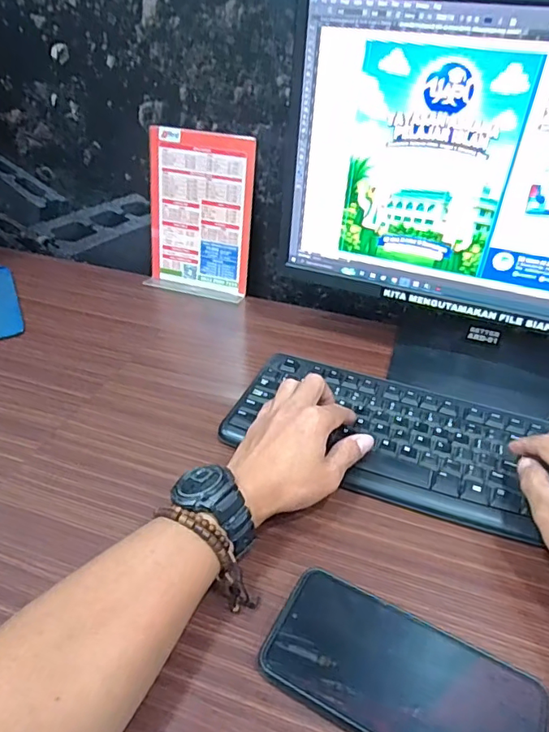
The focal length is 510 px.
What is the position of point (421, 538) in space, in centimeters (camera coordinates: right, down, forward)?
(11.7, 13.8, 40.6)

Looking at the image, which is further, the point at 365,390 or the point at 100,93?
the point at 100,93

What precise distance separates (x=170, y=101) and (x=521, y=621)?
0.678 meters

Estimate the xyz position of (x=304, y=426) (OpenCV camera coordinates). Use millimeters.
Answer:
(23, 47, 398)

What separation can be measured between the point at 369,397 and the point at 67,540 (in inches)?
11.99

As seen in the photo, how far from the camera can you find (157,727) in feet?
0.942

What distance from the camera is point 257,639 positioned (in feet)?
1.093

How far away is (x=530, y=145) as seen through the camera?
1.526ft

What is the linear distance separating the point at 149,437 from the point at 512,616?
0.331 m

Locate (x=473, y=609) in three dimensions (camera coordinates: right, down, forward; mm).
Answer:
(139, 170, 357)

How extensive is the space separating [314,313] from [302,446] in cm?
35.2

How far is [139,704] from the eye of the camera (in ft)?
0.933

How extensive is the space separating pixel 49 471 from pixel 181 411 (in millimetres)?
137

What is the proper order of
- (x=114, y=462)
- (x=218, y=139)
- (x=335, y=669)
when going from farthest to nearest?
(x=218, y=139) → (x=114, y=462) → (x=335, y=669)

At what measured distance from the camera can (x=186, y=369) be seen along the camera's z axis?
1.931 ft

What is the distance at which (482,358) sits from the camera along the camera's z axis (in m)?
0.592

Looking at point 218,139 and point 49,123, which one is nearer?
point 218,139

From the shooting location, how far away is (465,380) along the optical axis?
0.558m

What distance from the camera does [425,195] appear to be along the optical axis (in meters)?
0.518

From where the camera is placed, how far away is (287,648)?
318 mm

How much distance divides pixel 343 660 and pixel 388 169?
0.442m

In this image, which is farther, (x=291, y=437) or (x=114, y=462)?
(x=114, y=462)

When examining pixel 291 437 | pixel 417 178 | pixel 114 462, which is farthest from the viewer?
pixel 417 178
